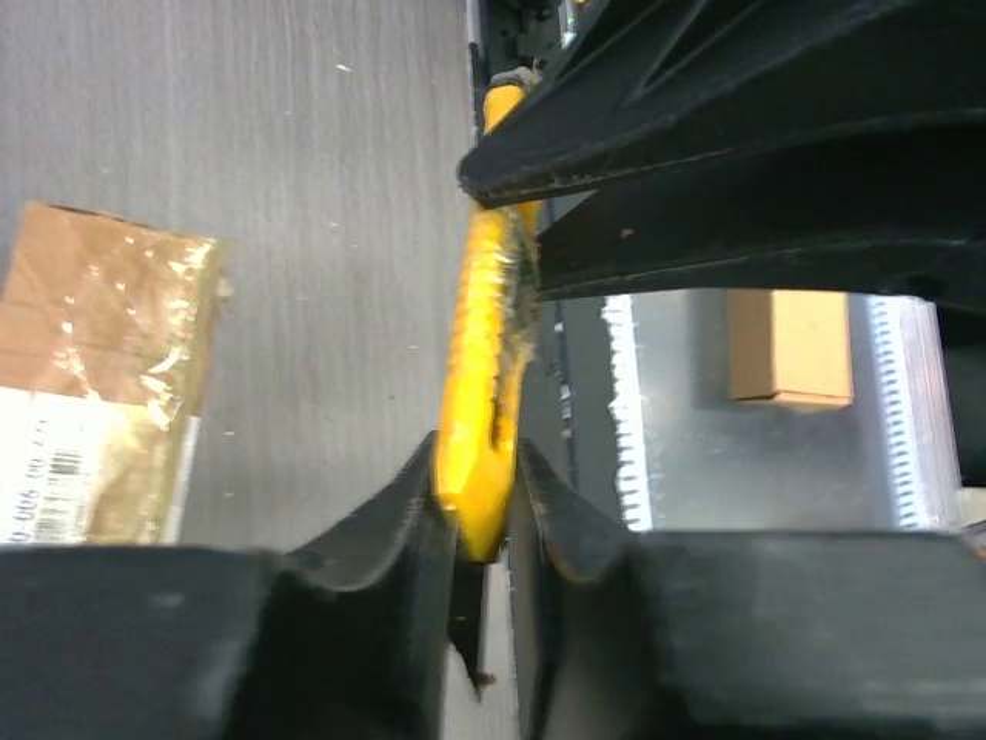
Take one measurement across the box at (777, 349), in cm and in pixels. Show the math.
Physical size: about 10.6 cm
Edges: (731, 349), (849, 349)
Size in pixels = 849 - 731 = 118 px
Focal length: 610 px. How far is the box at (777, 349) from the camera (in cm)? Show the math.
Distance = focal length * physical size / size in pixels = 610 * 10.6 / 118 = 54.8 cm
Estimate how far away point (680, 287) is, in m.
0.127
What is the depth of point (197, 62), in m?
0.361
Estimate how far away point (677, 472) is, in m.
0.492
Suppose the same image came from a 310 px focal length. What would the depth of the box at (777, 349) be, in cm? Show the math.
Distance = focal length * physical size / size in pixels = 310 * 10.6 / 118 = 27.8 cm
